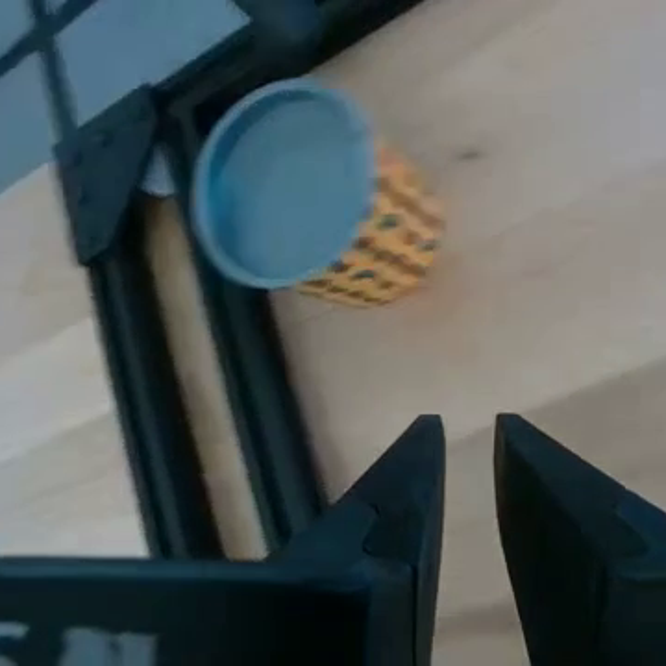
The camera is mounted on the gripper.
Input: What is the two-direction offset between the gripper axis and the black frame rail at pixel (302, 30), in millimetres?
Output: 50 left, then 88 up
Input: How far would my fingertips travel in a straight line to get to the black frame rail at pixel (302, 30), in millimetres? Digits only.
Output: 183
